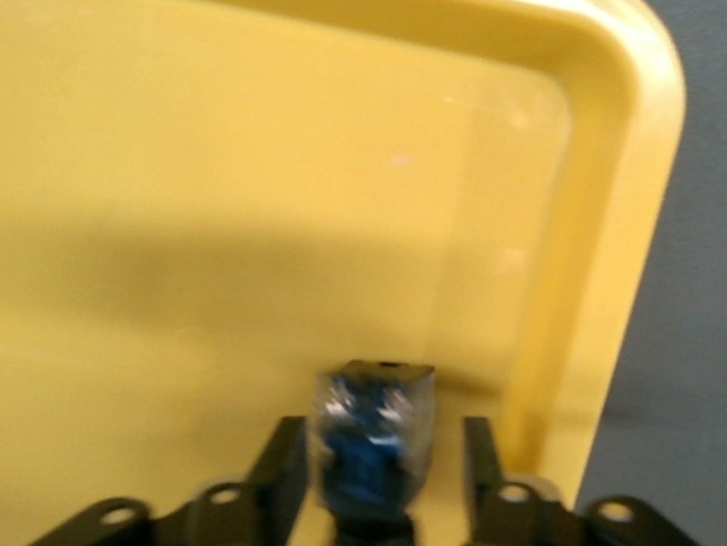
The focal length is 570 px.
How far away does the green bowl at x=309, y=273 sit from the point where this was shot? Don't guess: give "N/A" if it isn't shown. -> N/A
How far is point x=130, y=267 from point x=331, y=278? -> Close to 68 mm.
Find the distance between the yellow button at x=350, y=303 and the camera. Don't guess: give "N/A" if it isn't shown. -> N/A
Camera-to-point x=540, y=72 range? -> Depth: 173 mm.
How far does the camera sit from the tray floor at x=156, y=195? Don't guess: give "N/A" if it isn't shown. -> About 192 mm.
